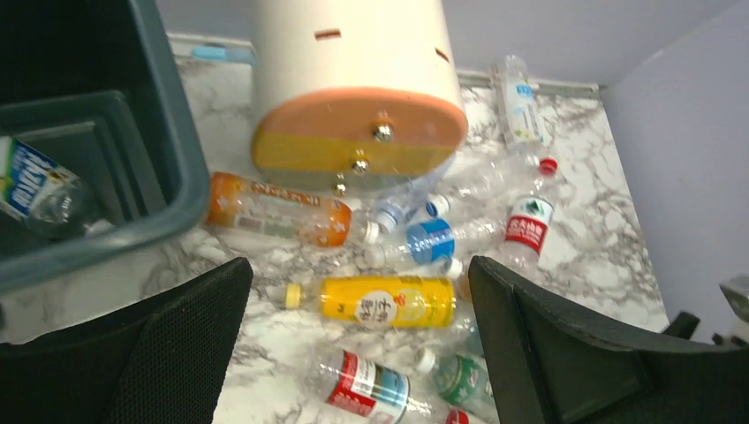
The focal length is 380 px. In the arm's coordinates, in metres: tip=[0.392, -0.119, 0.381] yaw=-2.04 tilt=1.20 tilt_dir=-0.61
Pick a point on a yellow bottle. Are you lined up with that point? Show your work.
Yellow bottle: at (375, 300)
Spot straight below the gripper: (266, 314)
Gap right in the image ≈ 0.123 m
Gap up in the image ≈ 0.015 m
Image right, in the arm's axes = (cos(yaw), sin(yaw)) = (cos(-2.04), sin(-2.04)) = (-0.452, -0.892)
Image up, in the arm's axes = (-sin(yaw), cos(yaw)) = (0.892, -0.452)
Move = gap right × image right + gap up × image up = 0.123 × (-0.452, -0.892) + 0.015 × (0.892, -0.452) = (-0.042, -0.116) m
Target = tip + move = (0.392, -0.119) + (-0.042, -0.116) = (0.350, -0.235) m
Distance to move = √((-0.042)² + (-0.116)²) = 0.123 m
Lined up (within 0.02 m)? 0.123 ≥ 0.02, so no
